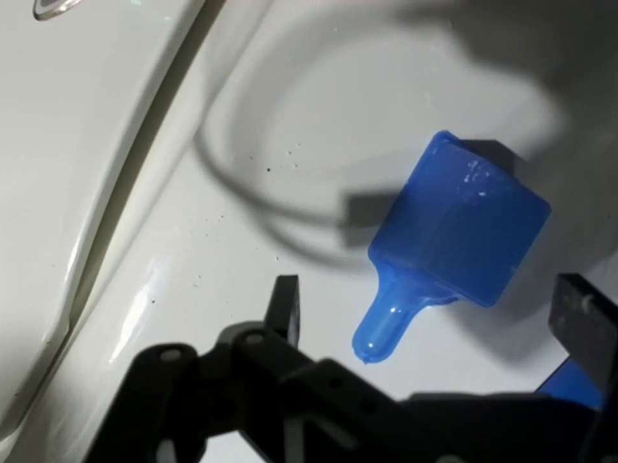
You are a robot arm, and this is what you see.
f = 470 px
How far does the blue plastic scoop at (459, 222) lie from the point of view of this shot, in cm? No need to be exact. 20 centimeters
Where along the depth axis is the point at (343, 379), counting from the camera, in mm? 92 millimeters
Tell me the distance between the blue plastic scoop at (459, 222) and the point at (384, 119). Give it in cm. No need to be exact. 7 centimeters
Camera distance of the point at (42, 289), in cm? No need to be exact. 24 centimeters
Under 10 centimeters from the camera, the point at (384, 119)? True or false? false
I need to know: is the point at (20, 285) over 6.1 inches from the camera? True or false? true
